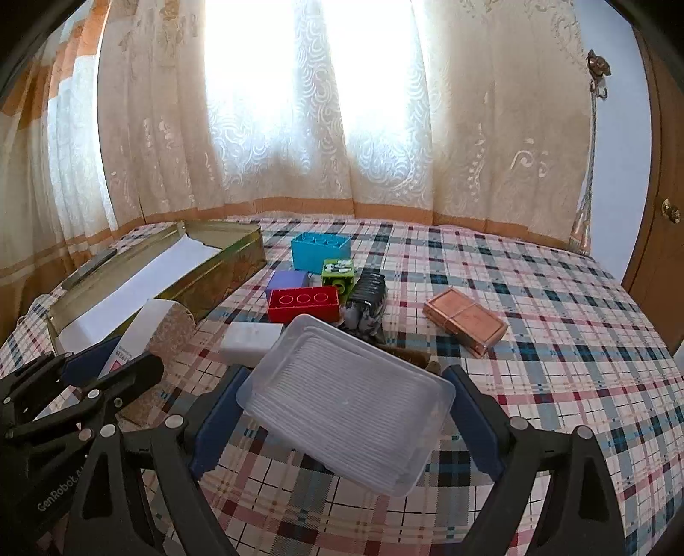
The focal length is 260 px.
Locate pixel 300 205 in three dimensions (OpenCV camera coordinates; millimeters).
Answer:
(-87, -176, 490)

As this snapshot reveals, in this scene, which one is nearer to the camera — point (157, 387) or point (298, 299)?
point (157, 387)

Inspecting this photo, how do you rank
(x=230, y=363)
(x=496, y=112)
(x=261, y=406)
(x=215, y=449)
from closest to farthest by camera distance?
(x=215, y=449) < (x=261, y=406) < (x=230, y=363) < (x=496, y=112)

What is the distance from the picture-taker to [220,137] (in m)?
0.402

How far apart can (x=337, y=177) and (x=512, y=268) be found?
0.331m

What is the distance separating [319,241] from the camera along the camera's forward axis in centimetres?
30.6

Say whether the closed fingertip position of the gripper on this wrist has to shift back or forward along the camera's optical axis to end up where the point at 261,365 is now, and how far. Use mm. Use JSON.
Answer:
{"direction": "back", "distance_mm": 23}

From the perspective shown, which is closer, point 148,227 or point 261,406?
point 261,406

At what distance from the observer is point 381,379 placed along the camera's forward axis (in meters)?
0.101

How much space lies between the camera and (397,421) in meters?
0.090

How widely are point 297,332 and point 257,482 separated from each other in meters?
0.098

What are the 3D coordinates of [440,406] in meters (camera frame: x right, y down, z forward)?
(0.038, 0.045, 0.093)

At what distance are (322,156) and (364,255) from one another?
0.207 m

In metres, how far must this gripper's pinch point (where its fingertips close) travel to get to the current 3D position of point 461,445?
0.095

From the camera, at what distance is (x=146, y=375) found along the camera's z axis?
10.2cm

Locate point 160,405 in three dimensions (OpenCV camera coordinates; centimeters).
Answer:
(-14.4, 8.7, 15.5)

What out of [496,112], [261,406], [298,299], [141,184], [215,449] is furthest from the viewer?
[141,184]

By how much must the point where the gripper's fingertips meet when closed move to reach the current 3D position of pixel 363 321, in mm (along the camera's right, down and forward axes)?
(12, -17, 58)

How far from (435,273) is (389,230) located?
0.144 meters

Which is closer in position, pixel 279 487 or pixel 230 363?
pixel 279 487

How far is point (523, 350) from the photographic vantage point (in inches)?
7.86

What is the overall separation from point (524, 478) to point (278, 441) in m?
0.143

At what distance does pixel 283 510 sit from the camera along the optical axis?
10.6 cm

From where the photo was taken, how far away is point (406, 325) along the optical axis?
236mm

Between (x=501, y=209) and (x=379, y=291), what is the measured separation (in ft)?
1.159

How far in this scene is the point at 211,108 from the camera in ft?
1.186

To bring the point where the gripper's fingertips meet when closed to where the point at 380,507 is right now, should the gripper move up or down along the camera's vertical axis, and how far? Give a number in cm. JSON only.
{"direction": "down", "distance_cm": 8.1}
